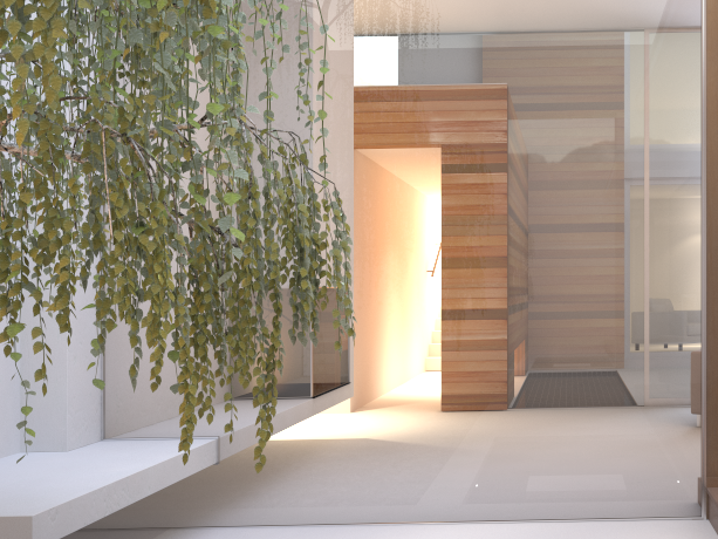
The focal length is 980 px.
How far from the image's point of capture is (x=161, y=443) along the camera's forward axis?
14.3ft

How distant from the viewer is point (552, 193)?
4154 millimetres

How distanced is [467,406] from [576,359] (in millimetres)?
506

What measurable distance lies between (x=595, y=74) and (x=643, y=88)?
0.22 m

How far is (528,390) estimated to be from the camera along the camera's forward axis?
415cm

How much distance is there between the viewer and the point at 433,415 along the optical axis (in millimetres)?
4238

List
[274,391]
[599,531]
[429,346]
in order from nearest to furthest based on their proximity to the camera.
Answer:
[274,391] < [599,531] < [429,346]

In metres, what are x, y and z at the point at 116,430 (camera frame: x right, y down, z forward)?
(-0.99, 0.69, 4.52)

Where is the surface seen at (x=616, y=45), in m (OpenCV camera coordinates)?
(1.08, -0.96, 4.11)

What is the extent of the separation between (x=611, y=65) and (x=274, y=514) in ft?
7.84

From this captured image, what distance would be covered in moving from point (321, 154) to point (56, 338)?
1.28 meters

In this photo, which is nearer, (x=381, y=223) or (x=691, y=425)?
(x=691, y=425)

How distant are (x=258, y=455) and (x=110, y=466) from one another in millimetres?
1655

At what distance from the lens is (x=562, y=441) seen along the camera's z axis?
412cm

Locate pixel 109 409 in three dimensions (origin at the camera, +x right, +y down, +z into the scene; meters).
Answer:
(-1.02, 0.60, 4.53)

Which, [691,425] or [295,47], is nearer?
[691,425]

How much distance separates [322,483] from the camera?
14.2ft

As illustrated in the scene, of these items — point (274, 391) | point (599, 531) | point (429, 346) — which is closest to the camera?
point (274, 391)

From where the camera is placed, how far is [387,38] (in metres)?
4.32

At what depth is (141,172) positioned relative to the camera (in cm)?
192

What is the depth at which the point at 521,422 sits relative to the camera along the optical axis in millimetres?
4160

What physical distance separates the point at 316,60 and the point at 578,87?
113 cm
